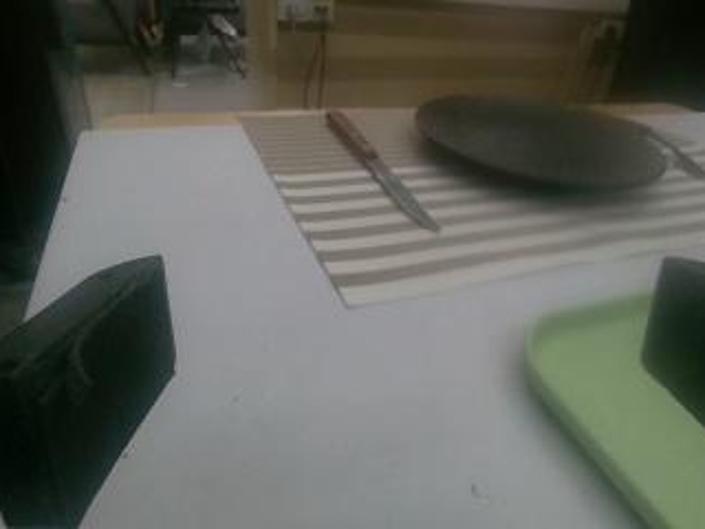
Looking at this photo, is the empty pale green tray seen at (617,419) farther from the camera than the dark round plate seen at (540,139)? No
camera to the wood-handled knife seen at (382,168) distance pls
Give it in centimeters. That's 36.7 centimeters.
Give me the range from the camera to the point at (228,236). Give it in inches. I'd say 10.8 inches.
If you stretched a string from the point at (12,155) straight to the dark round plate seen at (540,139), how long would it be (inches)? That's roughly 47.3 inches.
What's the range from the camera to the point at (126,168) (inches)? Its depth is about 13.2 inches.
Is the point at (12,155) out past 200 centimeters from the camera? No
